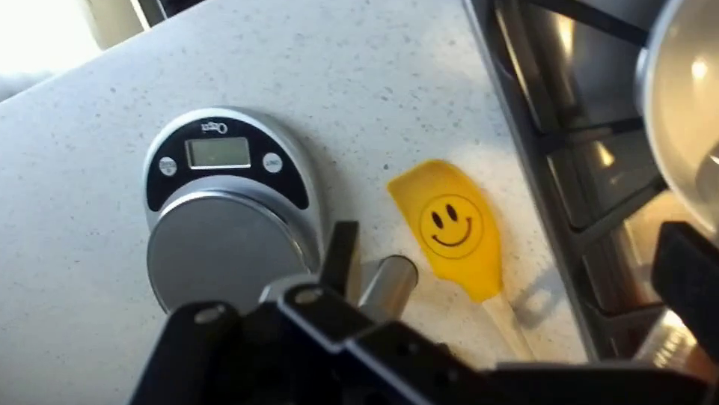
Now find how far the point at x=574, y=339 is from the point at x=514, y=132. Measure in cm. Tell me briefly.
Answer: Around 17.3 cm, point to point.
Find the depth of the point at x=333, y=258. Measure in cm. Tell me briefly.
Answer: 13.7 cm.
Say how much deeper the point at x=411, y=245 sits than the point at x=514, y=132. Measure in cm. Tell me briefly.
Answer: Around 6.5 cm deeper.
